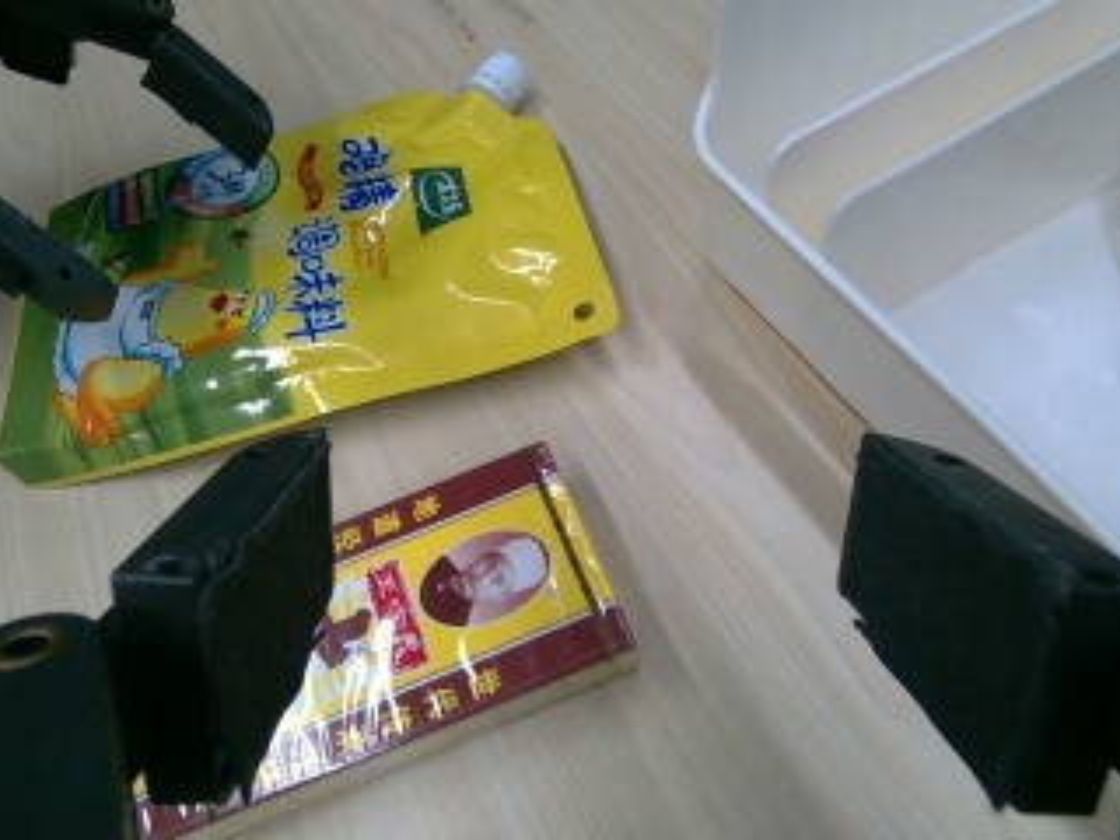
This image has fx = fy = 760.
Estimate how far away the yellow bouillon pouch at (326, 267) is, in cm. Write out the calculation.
True size ≈ 19.9 cm
Endpoints: (16, 357), (575, 196)
Size in pixels = √((575 − 16)² + (357 − 196)²) = 582 px
Depth = focal length × true size ÷ size in pixels = 760 × 19.9 ÷ 582 = 26.0 cm
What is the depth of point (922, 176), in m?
0.180
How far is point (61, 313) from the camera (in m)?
0.201
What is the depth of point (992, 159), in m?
0.189
